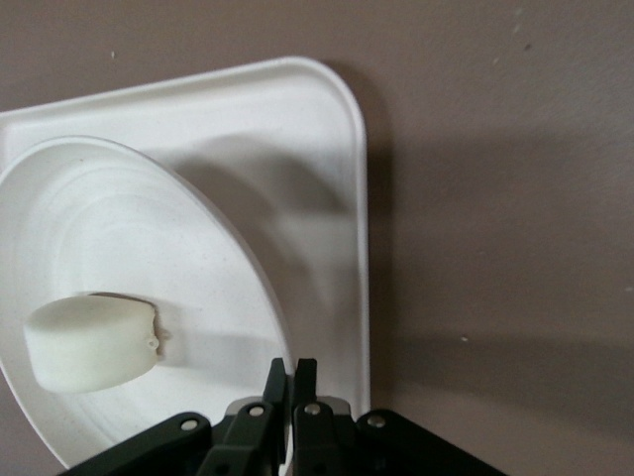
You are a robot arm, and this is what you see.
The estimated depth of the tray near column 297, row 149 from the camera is 18 centimeters.
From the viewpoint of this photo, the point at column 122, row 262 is 20 centimeters away.
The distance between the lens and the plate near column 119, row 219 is 19 centimeters.
